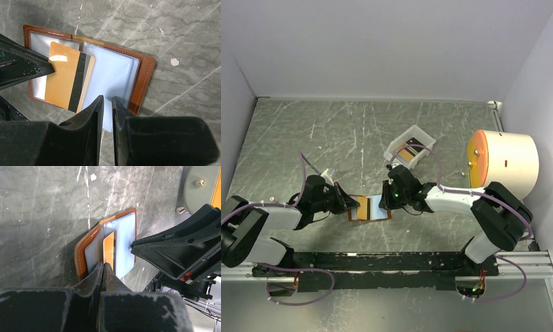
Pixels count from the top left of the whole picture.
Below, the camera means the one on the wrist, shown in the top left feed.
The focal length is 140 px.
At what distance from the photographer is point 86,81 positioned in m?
0.163

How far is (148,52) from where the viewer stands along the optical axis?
133 millimetres

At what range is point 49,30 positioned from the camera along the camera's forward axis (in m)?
0.181

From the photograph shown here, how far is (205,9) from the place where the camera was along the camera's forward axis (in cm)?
10.4

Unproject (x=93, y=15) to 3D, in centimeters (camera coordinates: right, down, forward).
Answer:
(-2.2, -7.3, 14.9)

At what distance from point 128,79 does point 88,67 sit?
4.9 cm

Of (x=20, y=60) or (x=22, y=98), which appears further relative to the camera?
(x=22, y=98)

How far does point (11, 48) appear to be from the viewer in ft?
0.466

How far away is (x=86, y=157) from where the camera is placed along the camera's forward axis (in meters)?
0.069

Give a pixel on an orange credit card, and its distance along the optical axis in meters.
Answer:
(62, 79), 0.168 meters

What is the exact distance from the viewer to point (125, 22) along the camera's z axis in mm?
135

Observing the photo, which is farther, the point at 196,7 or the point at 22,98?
the point at 22,98

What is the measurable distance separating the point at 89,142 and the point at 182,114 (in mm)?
103

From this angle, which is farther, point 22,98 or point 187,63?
point 22,98

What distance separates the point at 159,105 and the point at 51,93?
0.442 ft

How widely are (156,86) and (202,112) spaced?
47mm

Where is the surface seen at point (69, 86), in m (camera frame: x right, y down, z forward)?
(-0.054, 0.005, 0.169)

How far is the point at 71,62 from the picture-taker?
15.7 centimetres
